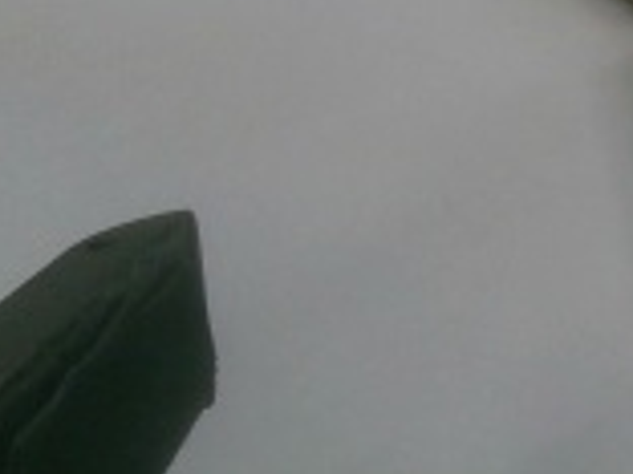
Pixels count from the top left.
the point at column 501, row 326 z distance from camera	19.0 cm.
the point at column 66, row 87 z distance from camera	24.7 cm.
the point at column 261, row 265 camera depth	20.4 cm.
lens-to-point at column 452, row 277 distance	20.0 cm.
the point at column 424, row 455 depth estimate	17.0 cm.
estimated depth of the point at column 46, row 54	25.7 cm.
